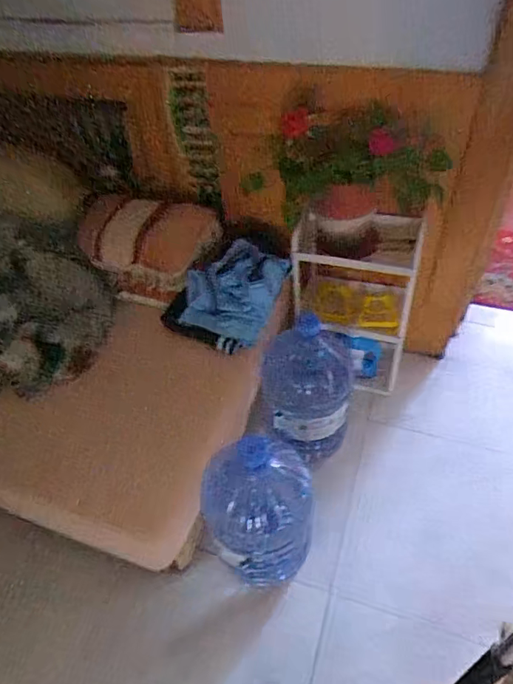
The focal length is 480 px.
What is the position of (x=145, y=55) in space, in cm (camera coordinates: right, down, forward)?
(-25.3, -65.7, 110.0)

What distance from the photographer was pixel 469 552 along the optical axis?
4.237 ft

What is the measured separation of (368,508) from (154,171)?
111.1cm

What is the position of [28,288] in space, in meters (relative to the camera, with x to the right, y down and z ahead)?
(-0.562, -0.132, 1.184)

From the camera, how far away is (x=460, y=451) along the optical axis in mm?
1383

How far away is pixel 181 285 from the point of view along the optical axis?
1.20 meters

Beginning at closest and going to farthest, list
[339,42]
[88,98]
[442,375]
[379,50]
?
[379,50] → [339,42] → [88,98] → [442,375]

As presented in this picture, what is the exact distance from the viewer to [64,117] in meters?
1.23

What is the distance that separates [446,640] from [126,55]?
1609mm

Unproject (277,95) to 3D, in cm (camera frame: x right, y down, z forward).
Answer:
(4.7, -54.8, 106.8)

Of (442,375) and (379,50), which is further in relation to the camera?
(442,375)

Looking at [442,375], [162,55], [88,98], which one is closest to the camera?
[162,55]

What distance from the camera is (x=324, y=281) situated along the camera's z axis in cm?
146.1

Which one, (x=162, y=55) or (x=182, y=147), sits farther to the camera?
(x=182, y=147)

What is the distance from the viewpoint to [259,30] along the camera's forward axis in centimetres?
100.7

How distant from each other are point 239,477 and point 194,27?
956mm

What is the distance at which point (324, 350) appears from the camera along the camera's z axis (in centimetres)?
136.8

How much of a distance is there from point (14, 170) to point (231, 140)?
572 millimetres

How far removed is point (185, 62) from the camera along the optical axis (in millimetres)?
1081

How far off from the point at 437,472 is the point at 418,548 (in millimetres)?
215

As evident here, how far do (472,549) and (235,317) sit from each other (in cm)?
89.4

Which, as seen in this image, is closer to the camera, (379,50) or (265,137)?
(379,50)

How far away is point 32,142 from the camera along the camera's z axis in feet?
4.08
